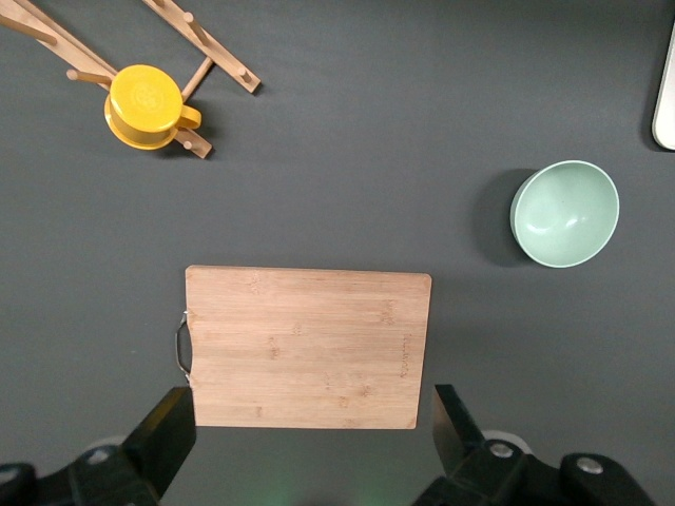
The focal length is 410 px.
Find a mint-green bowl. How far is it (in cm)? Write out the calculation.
Location: (565, 206)
Edges: (543, 168), (588, 259)
Apparent size = sqrt((588 - 543)^2 + (259 - 168)^2) = 102 px
Actual size: about 13.0 cm
Depth = focal length * actual size / apparent size = 410 * 13.0 / 102 = 52.3 cm
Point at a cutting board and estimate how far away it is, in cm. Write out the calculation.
Location: (306, 348)
Edges: (192, 345), (423, 351)
Apparent size = sqrt((423 - 192)^2 + (351 - 345)^2) = 231 px
Actual size: about 32.3 cm
Depth = focal length * actual size / apparent size = 410 * 32.3 / 231 = 57.3 cm
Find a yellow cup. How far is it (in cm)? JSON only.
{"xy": [146, 113], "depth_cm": 40.7}
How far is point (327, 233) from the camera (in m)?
0.55
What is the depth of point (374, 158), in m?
0.53
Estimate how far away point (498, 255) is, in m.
0.57
